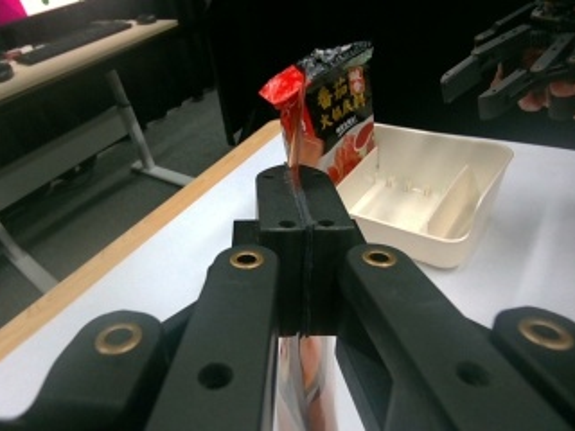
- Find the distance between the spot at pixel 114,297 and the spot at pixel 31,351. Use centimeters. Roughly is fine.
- approximately 11 centimeters
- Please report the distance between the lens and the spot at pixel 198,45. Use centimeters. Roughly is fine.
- approximately 270 centimeters
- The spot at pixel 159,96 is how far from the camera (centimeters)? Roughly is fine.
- approximately 257 centimeters
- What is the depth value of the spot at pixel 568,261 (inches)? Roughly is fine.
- approximately 17 inches
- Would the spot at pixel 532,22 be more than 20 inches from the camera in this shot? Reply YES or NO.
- NO
